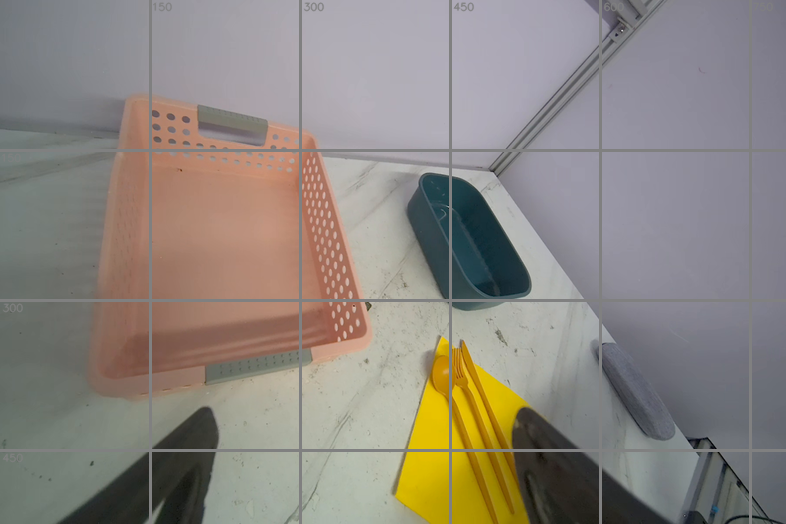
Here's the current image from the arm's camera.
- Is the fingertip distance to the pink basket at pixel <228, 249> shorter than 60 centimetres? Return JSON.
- {"value": true}
